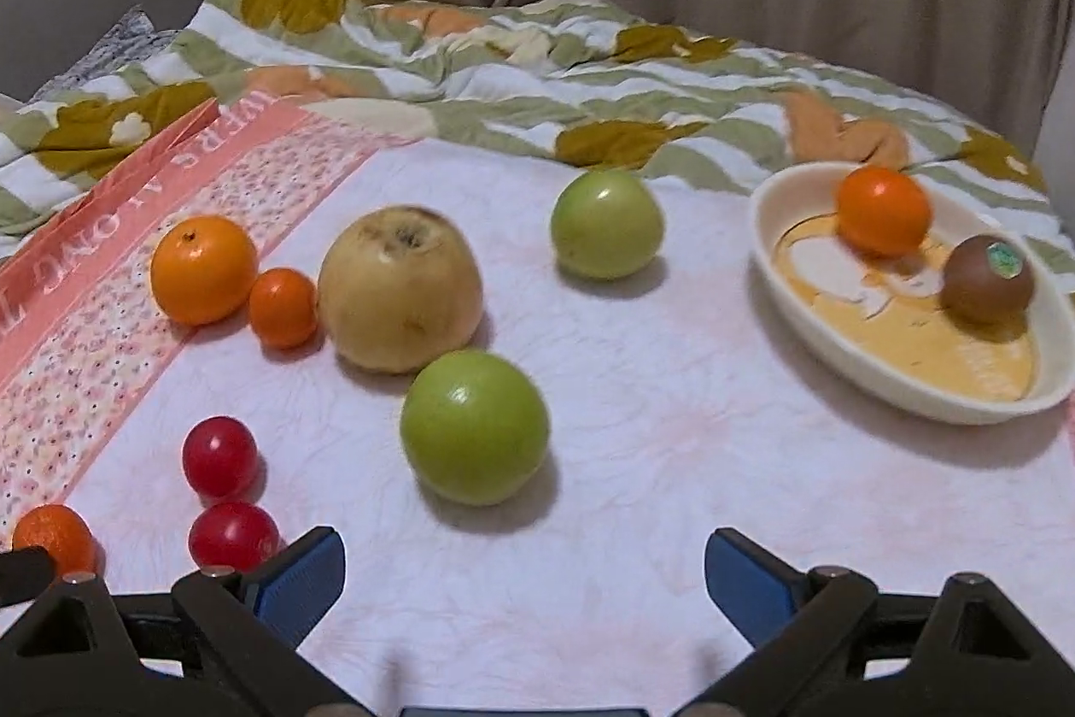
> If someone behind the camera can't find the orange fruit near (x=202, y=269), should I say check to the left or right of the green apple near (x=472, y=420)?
Left.
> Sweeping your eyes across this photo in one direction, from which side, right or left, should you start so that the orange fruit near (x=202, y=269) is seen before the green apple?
Left.
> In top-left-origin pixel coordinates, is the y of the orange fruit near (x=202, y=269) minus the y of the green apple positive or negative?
Negative.
